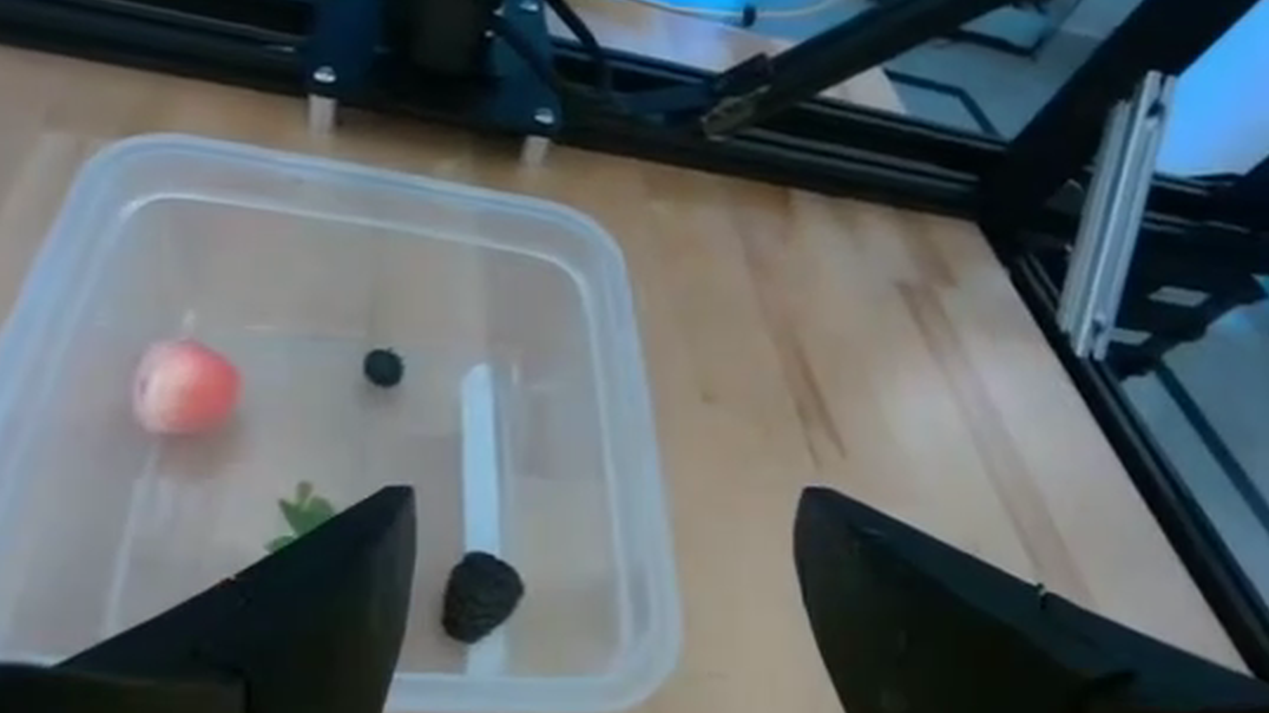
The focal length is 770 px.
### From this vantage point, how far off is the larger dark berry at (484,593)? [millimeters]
225 mm

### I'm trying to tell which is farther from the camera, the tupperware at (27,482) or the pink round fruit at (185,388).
the pink round fruit

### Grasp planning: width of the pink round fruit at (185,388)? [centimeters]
3.1 cm

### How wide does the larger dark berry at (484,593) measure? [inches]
0.8 in

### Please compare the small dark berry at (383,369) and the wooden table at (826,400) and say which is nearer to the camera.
the small dark berry

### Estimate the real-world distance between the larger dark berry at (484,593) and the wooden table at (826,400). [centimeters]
20.0 cm

